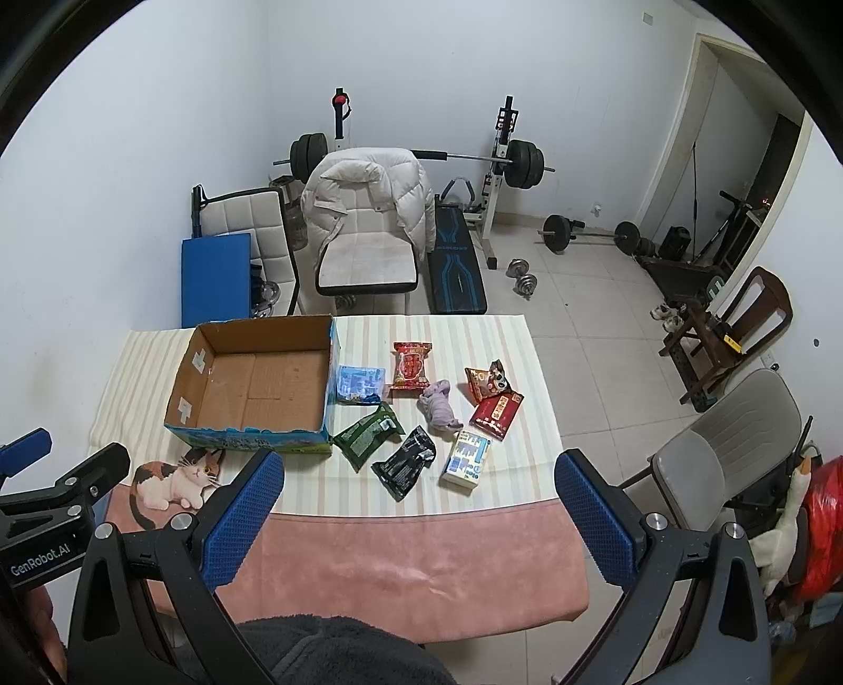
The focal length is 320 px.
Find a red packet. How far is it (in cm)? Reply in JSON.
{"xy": [493, 417], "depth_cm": 60.0}
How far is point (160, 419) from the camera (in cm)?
53.9
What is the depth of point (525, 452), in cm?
57.1
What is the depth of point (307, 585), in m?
0.404
